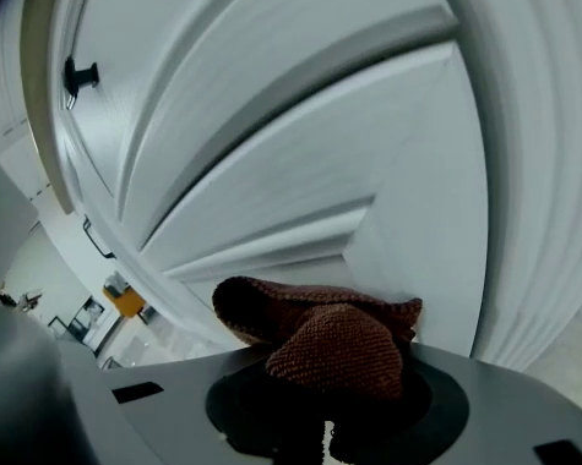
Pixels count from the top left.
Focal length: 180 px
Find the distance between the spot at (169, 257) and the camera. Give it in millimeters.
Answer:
140 millimetres
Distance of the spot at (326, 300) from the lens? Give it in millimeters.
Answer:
75 millimetres
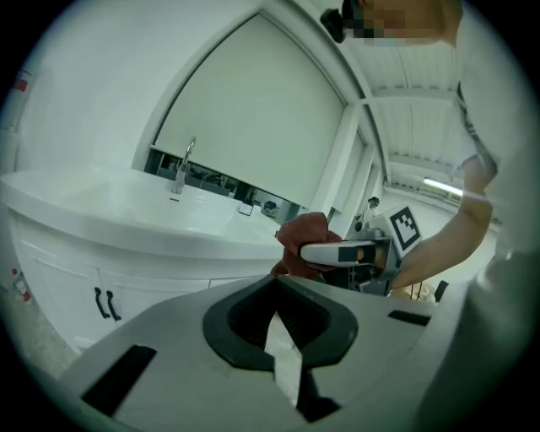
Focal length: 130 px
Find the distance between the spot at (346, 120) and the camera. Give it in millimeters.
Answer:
1273 millimetres
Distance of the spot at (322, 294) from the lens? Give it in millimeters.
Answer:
70 millimetres
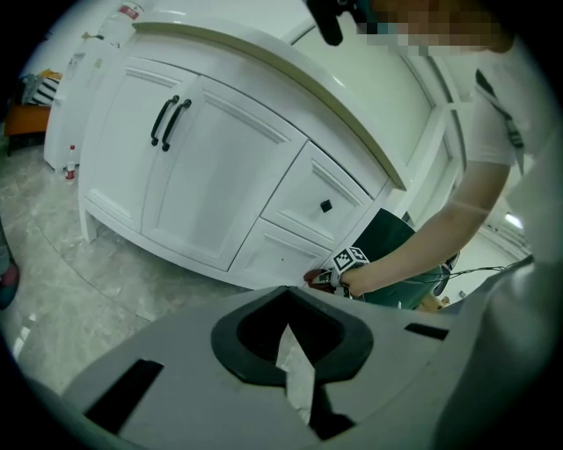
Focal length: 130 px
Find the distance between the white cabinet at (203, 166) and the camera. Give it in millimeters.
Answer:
256 millimetres
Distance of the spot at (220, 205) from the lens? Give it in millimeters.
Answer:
301 millimetres
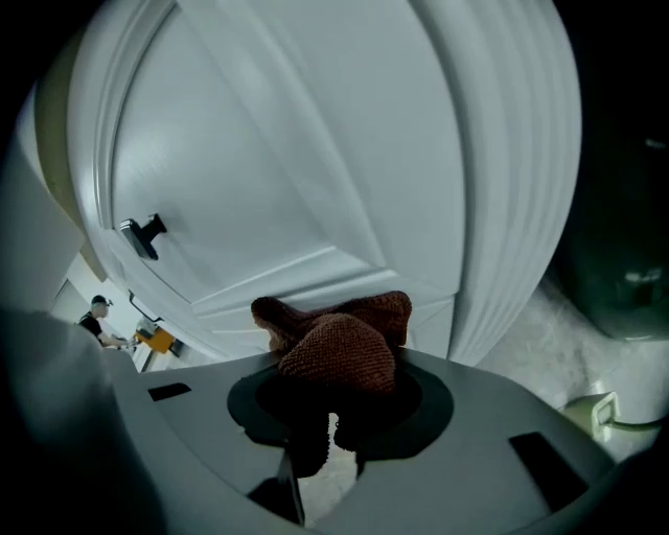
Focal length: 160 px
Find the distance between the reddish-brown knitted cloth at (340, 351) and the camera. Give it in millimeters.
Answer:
64 millimetres
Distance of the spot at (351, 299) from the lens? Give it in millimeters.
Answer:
88 millimetres
